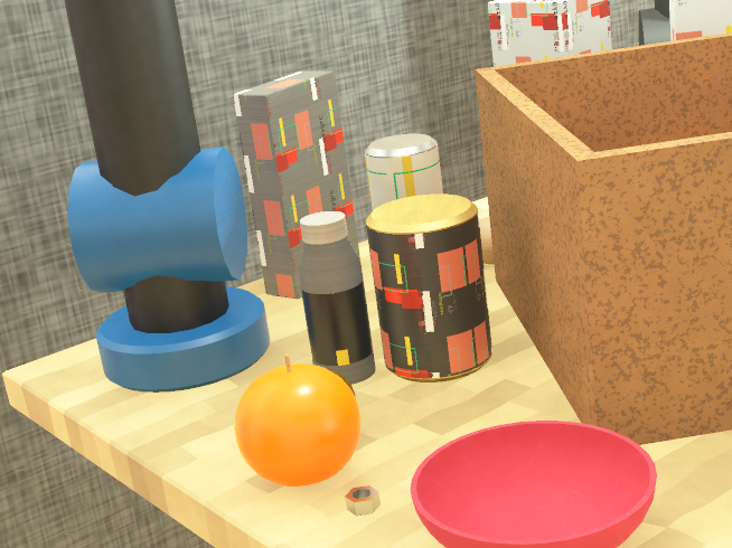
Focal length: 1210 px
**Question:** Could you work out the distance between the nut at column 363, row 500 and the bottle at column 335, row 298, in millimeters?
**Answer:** 179 millimeters

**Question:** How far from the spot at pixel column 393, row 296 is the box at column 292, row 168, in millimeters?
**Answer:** 217 millimeters

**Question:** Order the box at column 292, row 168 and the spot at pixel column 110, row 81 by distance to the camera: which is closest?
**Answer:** the spot at pixel column 110, row 81

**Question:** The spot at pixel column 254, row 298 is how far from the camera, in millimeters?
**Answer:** 894 millimeters

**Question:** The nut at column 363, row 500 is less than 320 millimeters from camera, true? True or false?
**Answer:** false

